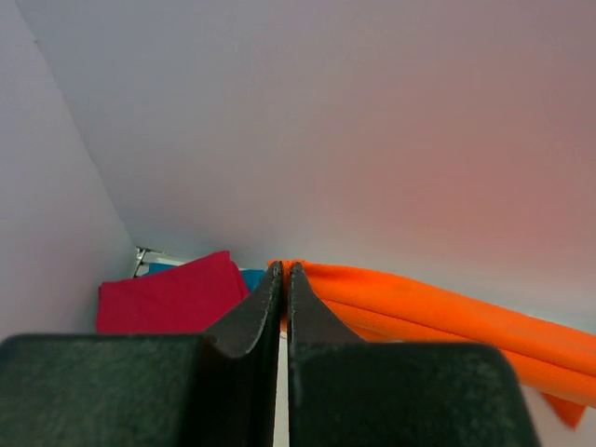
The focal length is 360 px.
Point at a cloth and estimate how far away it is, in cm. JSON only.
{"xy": [184, 298], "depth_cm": 57.8}
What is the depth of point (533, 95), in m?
0.343
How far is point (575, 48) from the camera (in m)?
0.304
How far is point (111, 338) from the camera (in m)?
0.034
